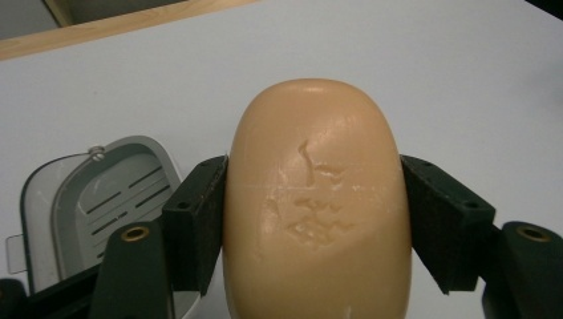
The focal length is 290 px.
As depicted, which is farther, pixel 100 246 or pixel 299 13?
pixel 299 13

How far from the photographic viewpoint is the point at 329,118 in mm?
85

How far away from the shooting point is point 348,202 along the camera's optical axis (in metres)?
0.077

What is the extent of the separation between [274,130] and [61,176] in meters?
0.166

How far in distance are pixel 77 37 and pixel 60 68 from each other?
0.074m

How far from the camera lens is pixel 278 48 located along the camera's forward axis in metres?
0.337

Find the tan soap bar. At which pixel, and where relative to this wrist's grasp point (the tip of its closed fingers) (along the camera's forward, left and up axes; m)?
[318,205], offset (-0.036, 0.001, -0.006)

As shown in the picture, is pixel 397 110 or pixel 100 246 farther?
pixel 397 110

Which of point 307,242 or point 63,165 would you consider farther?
point 63,165

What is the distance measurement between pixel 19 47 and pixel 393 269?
1.481 ft

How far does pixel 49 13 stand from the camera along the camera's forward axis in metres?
1.071

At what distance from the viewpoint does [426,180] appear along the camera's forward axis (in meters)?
0.080

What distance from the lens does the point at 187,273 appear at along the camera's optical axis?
0.068 meters

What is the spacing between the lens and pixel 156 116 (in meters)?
0.269

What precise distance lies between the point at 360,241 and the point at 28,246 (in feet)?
0.559

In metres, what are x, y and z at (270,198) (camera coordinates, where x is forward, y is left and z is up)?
(0.078, 0.003, -0.011)

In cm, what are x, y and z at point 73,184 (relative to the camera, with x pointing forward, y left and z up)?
(18.5, 13.4, -1.6)

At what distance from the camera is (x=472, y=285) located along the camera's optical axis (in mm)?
70
